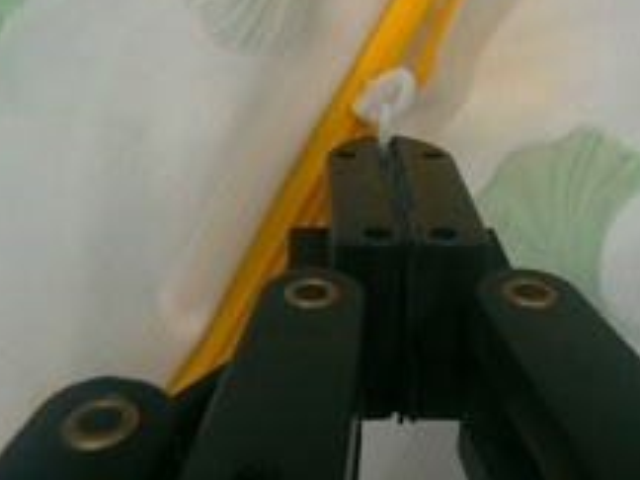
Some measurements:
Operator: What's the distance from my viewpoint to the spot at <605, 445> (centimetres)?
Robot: 5.5
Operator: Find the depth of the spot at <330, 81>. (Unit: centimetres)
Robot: 13.1
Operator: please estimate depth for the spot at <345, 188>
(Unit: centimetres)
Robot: 9.6
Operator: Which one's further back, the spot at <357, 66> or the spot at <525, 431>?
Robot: spot at <357, 66>
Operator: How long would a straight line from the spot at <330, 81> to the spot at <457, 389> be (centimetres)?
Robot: 7.1
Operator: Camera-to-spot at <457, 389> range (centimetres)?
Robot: 8.5
